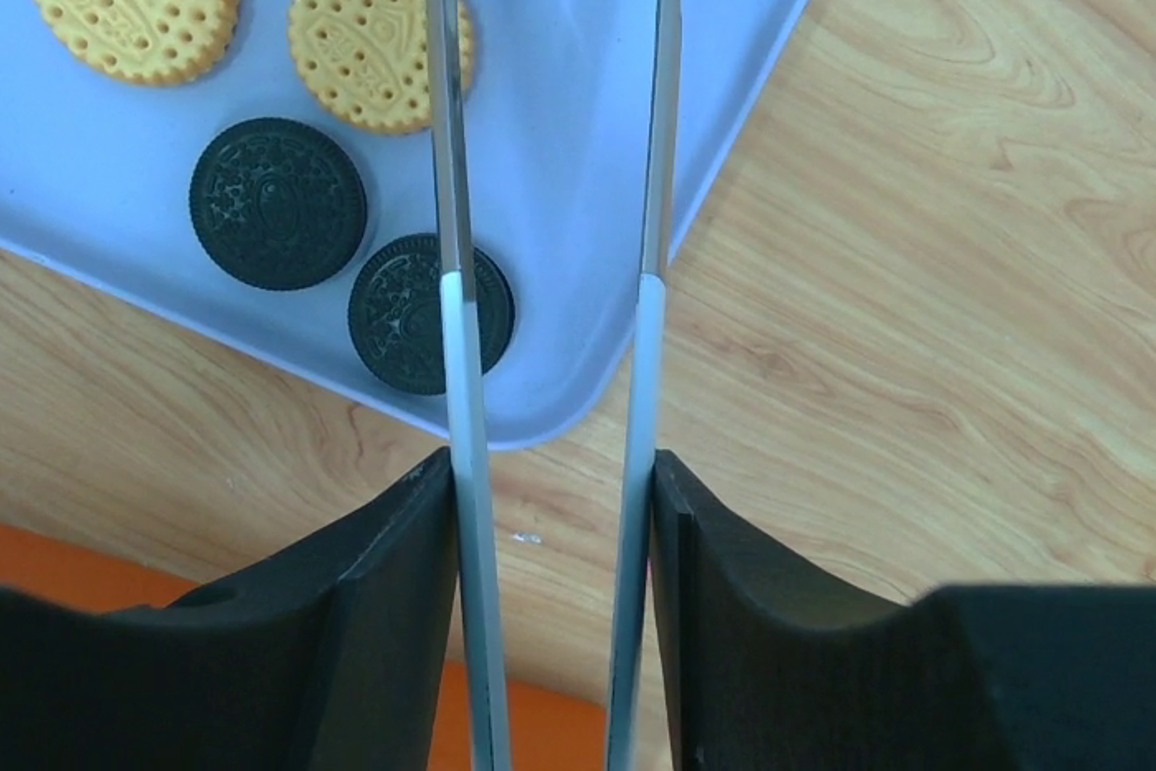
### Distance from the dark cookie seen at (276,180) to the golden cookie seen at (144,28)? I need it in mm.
roughly 48mm

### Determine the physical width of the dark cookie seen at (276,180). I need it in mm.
roughly 46mm

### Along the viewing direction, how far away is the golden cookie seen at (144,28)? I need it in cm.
roughly 17.9cm

